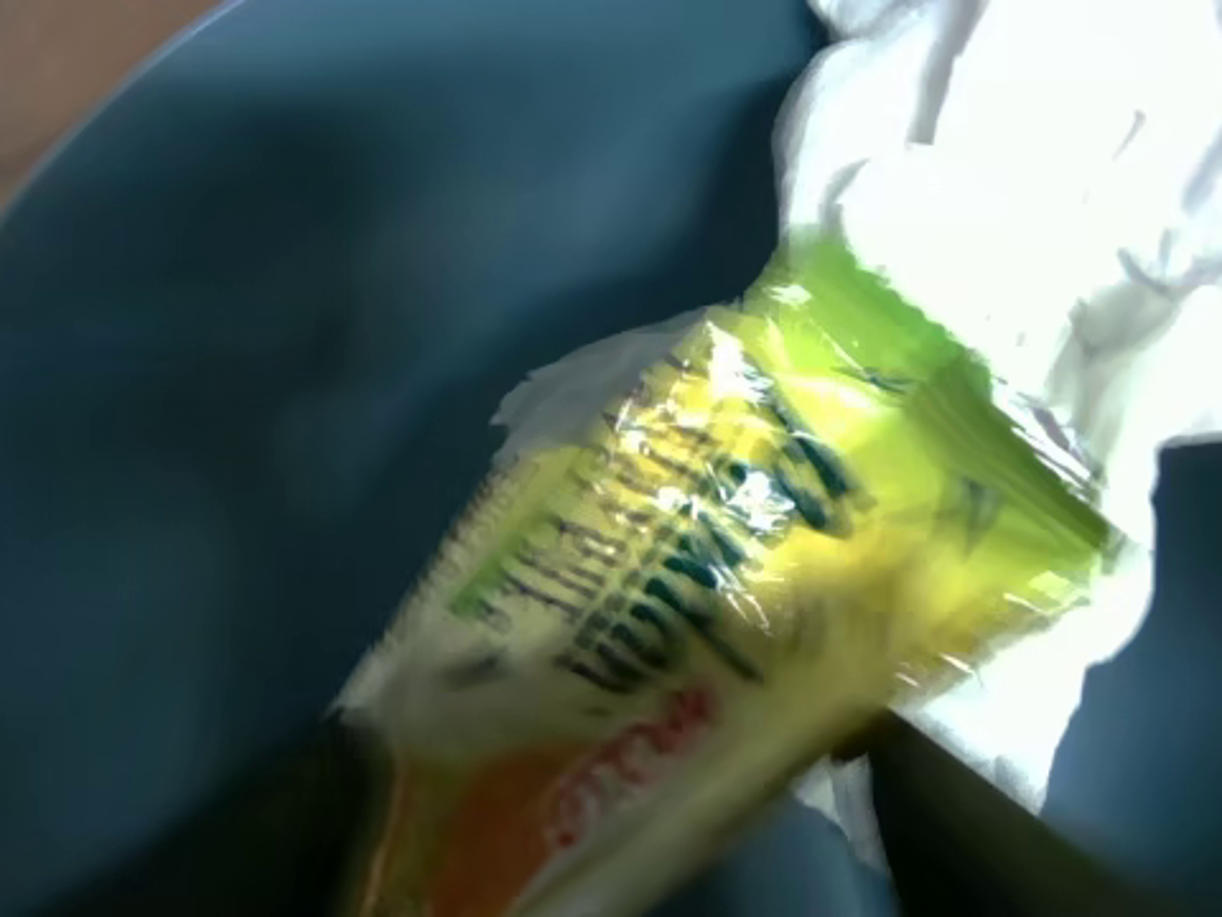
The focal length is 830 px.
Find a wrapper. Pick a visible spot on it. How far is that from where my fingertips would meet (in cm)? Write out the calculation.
Where the fingertips would meet: at (598, 752), depth ≈ 9.5 cm
Wrapper: at (739, 571), depth ≈ 8.0 cm
Ahead = object depth − fingertip depth = 8.0 − 9.5 = -1.5 cm
Right of the fingertips ≈ 1.4 cm
Down from the fingertips ≈ -2.3 cm
Total distance = √(ahead² + right² + down²) = √((-1.5)² + 1.4² + (-2.3)²) = 3.1 cm
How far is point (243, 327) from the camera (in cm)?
14.0
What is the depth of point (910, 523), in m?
0.080
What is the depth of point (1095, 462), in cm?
8.5
